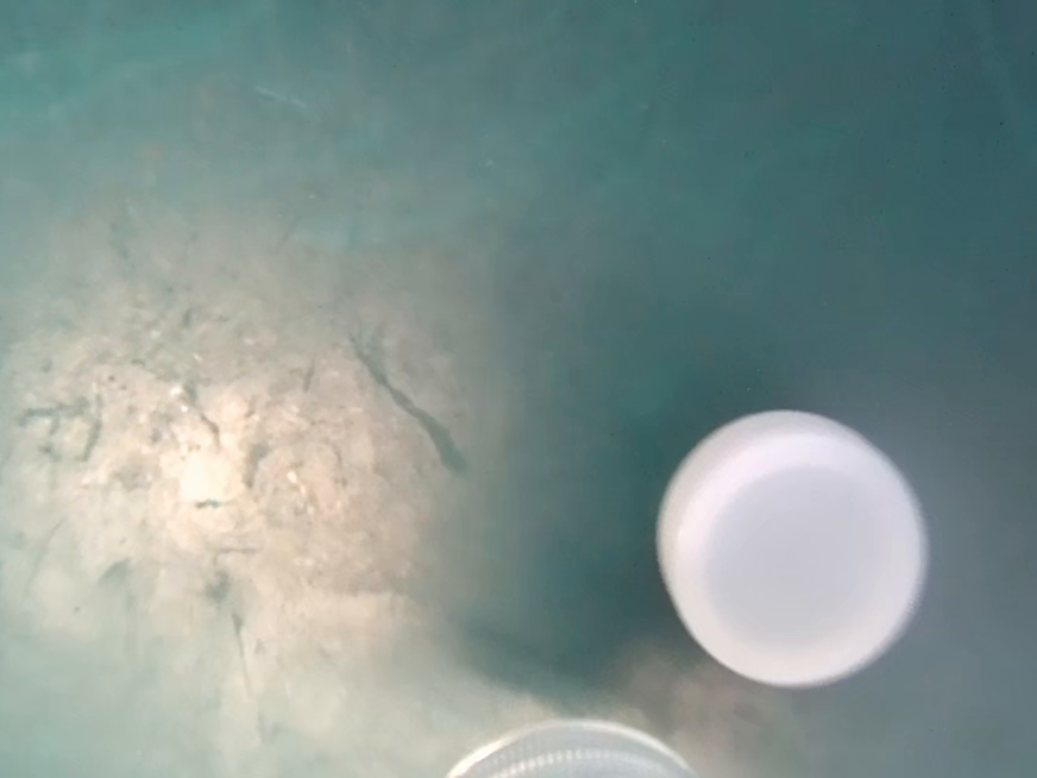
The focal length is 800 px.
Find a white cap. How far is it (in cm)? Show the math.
Position in the image: (793, 520)
Opposite edges: (717, 432), (867, 664)
Span in pixels = √((867 - 717)² + (664 - 432)²) = 276 px
Real span ≈ 4.2 cm
Distance = focal length · real span / span in pixels = 800 · 4.2 / 276 = 12.2 cm
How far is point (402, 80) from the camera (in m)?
0.123
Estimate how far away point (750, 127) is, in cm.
12.4
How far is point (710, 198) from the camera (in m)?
0.126
